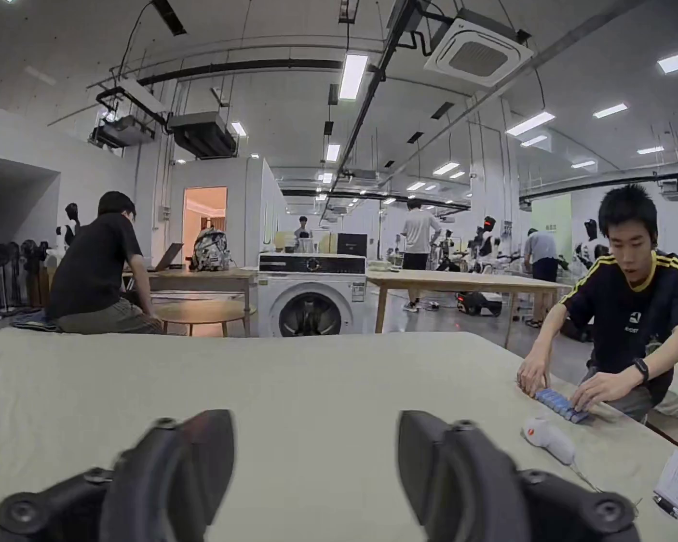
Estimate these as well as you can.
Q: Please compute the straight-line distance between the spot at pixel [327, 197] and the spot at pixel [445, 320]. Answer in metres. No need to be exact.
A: 5.4 m
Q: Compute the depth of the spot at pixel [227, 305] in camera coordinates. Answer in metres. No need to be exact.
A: 1.9 m
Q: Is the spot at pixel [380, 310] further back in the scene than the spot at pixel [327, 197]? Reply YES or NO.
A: NO
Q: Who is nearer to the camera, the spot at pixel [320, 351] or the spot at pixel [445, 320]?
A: the spot at pixel [320, 351]
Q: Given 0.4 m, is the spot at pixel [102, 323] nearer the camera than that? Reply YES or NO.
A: NO
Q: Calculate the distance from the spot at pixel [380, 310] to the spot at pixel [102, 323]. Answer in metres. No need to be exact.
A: 1.4 m
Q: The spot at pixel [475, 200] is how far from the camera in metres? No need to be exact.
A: 6.4 m
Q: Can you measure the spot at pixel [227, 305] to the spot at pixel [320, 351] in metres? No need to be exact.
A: 1.3 m
